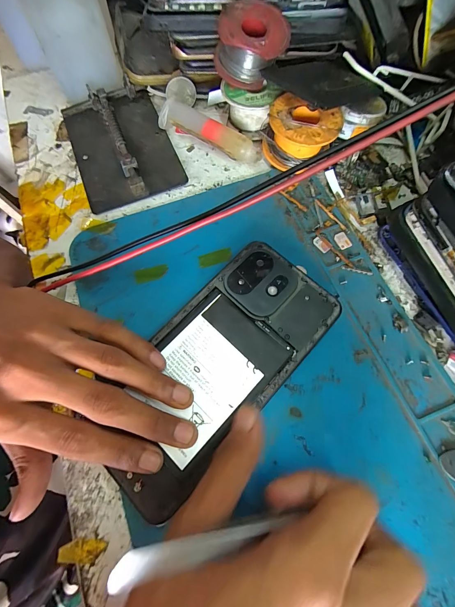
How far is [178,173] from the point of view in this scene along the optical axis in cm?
21.9

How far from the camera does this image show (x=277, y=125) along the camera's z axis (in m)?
0.199

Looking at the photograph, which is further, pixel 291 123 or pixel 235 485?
pixel 291 123

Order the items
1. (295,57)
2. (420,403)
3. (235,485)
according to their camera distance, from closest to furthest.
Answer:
(235,485), (420,403), (295,57)

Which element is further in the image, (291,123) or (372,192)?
(372,192)

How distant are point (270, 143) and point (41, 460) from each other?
0.261m

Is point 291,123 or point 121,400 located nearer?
point 121,400

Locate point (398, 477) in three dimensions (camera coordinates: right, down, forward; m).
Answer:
(0.091, 0.092, 0.164)

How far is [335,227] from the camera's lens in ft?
0.684

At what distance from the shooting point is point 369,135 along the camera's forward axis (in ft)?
0.431

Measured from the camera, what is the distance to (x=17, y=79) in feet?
0.819

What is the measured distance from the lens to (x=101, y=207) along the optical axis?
20.7 centimetres

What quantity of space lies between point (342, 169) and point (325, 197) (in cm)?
2.8

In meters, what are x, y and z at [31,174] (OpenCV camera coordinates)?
(-0.163, -0.108, 0.216)

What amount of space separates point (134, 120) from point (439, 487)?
33.2 centimetres

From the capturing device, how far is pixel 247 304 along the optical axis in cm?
18.0

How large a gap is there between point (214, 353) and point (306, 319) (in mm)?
61

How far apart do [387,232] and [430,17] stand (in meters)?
0.178

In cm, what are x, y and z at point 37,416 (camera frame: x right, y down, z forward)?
(-9.2, 5.4, 13.2)

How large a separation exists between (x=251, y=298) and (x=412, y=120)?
0.380ft

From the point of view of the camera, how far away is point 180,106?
0.221 meters

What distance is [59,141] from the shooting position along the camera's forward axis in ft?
0.749

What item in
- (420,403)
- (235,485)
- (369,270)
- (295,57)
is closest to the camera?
(235,485)
